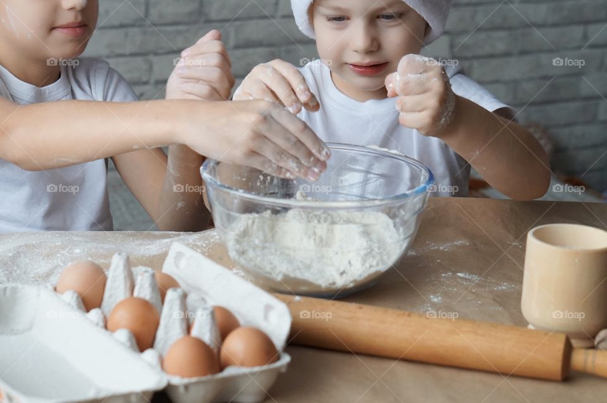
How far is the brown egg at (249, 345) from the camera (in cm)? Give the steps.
Endpoints: (219, 353), (278, 353)
True size ≈ 5.5 cm
Size in the image = 278 - 219 = 59 px
Focal length ≈ 700 px
Depth = focal length × true size / size in the image = 700 × 5.5 / 59 = 65.3 cm
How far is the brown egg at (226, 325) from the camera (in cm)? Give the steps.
Endpoints: (214, 306), (224, 339)
True size ≈ 3.6 cm
Size in the image = √((224 - 214)² + (339 - 306)²) = 34 px
Depth = focal length × true size / size in the image = 700 × 3.6 / 34 = 74.1 cm
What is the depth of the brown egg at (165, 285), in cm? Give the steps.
Endpoints: (155, 273), (163, 302)
True size ≈ 3.5 cm
Size in the image = √((163 - 155)² + (302 - 273)²) = 30 px
Depth = focal length × true size / size in the image = 700 × 3.5 / 30 = 81.7 cm
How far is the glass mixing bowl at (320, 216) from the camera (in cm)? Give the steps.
Endpoints: (208, 208), (433, 179)
True size ≈ 29.0 cm
Size in the image = √((433 - 208)² + (208 - 179)²) = 227 px
Depth = focal length × true size / size in the image = 700 × 29.0 / 227 = 89.4 cm
